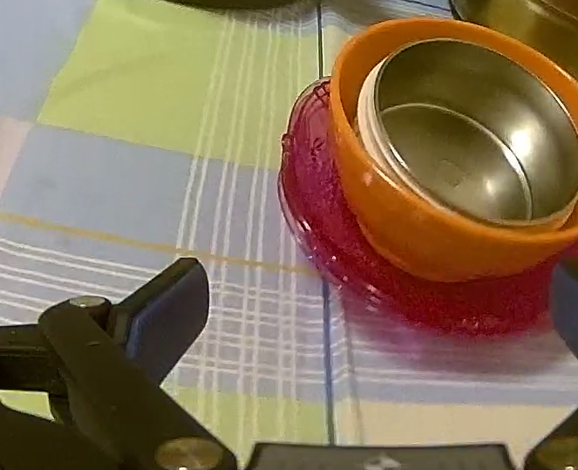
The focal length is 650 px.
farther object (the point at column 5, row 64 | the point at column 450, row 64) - the point at column 5, row 64
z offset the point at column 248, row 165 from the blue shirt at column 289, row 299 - blue shirt not found
